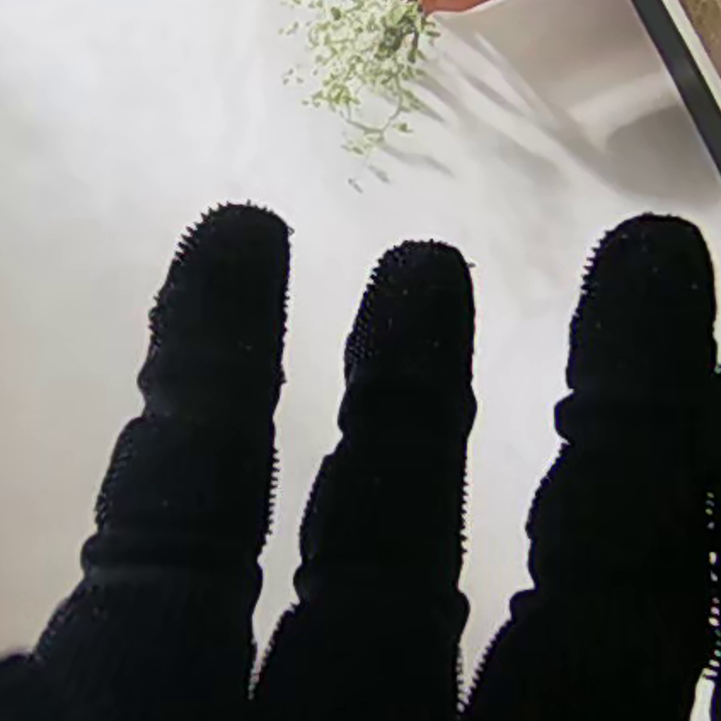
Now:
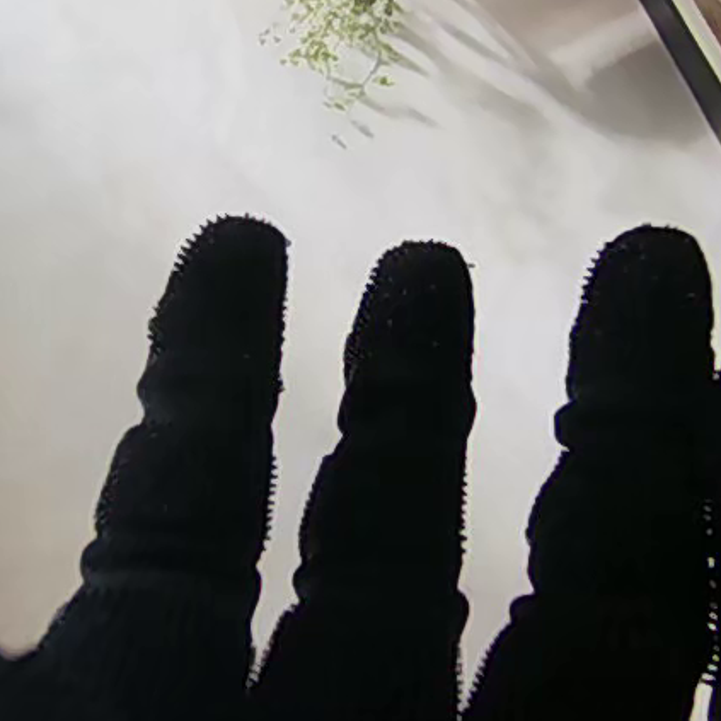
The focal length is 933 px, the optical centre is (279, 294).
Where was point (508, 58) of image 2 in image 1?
[529, 112]
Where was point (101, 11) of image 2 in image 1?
[129, 42]
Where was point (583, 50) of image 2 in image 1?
[604, 107]
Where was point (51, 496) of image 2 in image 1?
[53, 525]
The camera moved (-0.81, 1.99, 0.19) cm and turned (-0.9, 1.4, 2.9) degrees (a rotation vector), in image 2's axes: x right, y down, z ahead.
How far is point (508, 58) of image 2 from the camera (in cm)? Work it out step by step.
Same point in image 1: (529, 112)
Lens distortion: small
With the camera's turn undone = (529, 112) rotated by (0.9, -1.4, -2.9) degrees = (496, 86)
Disparity in y = 86 - 58 = 28 px
Pixels from centre = 86 - 294 = -208 px
Depth = (focal length * move down - pixels from centre * move ahead) / disparity = (933 * 1.99 - (-208) * 0.19) / 28 = (1856.67 - (-39.52)) / 28 = 1896.19 / 28 = 67.7 cm
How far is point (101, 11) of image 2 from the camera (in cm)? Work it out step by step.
Same point in image 1: (129, 42)
Lens distortion: small
With the camera's turn undone = (129, 42) rotated by (0.9, -1.4, -2.9) degrees = (92, 34)
Disparity in y = 34 - 11 = 23 px
Pixels from centre = 34 - 294 = -260 px
Depth = (focal length * move down - pixels from centre * move ahead) / disparity = (933 * 1.99 - (-260) * 0.19) / 23 = (1856.67 - (-49.4)) / 23 = 1906.07 / 23 = 82.9 cm
